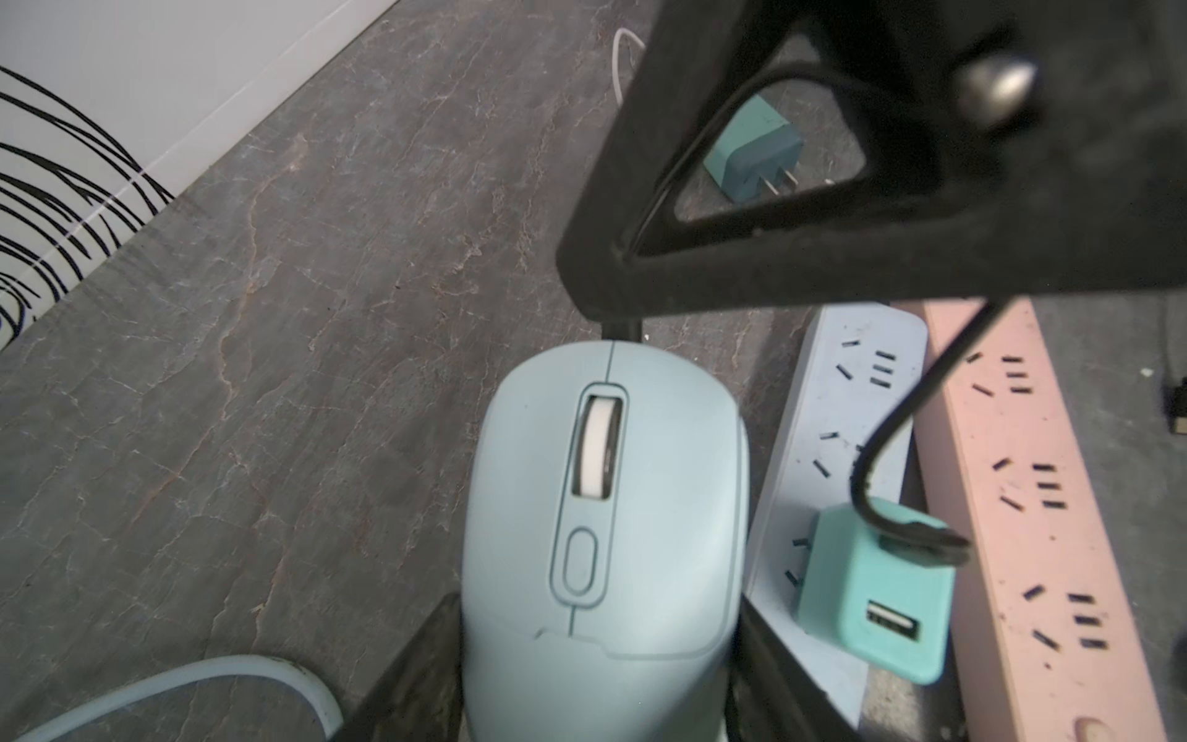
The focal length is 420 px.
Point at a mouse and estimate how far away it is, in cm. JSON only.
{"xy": [608, 506], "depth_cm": 7.6}
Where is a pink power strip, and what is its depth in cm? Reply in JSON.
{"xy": [1045, 635], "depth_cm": 14.2}
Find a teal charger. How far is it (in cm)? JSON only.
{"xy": [875, 601], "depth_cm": 11.3}
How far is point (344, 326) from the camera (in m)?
0.250
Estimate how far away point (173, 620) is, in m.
0.202
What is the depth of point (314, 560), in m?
0.205
